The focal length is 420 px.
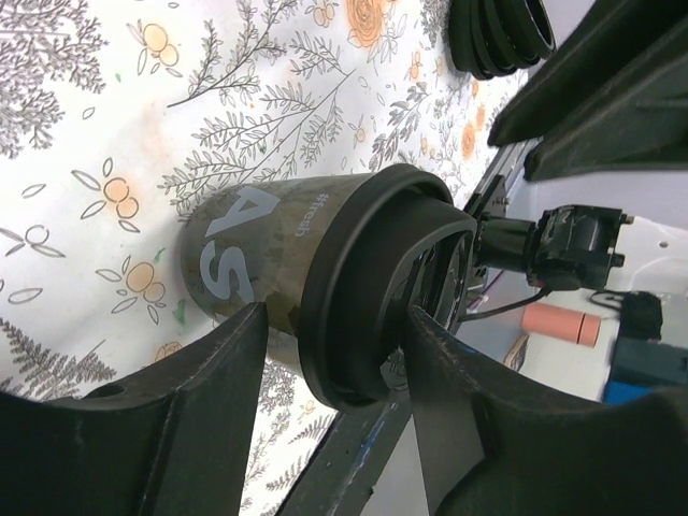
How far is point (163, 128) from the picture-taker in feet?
0.564

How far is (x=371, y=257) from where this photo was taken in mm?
124

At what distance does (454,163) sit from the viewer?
426 mm

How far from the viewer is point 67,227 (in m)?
0.149

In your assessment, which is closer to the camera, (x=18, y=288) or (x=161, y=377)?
(x=161, y=377)

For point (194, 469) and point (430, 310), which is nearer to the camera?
point (194, 469)

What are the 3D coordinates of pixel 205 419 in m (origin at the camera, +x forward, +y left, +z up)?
(0.080, 0.025, -0.030)

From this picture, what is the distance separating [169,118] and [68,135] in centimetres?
4.0

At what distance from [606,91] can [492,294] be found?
0.525 metres

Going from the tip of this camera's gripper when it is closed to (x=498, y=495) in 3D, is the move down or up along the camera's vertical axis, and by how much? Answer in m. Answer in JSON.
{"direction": "down", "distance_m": 0.017}

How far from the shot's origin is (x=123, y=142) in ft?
0.524

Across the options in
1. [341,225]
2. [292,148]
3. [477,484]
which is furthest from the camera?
[292,148]

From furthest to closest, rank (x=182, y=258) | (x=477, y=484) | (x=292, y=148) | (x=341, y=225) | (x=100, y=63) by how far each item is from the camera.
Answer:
1. (x=292, y=148)
2. (x=182, y=258)
3. (x=100, y=63)
4. (x=341, y=225)
5. (x=477, y=484)

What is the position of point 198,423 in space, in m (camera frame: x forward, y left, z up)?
(0.075, 0.025, -0.029)

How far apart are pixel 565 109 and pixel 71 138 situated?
17.2cm

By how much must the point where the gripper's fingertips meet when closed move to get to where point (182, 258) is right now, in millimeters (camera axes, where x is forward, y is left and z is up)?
(38, 67, 20)

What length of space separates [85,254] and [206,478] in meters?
0.110

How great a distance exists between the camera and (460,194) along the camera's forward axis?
455 millimetres

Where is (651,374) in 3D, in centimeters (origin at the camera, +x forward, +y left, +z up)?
(229.4, -174.2, -62.0)

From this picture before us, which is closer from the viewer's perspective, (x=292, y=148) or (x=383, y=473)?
(x=292, y=148)

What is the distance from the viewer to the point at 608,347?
2400 millimetres

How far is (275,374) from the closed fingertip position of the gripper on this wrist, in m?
0.124

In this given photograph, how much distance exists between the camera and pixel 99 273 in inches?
6.35

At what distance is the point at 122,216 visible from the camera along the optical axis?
0.165 m

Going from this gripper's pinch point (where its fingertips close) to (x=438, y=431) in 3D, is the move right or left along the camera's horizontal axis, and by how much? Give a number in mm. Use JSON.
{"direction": "right", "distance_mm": 23}

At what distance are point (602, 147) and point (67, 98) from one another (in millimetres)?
178

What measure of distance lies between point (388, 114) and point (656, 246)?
11.45 inches
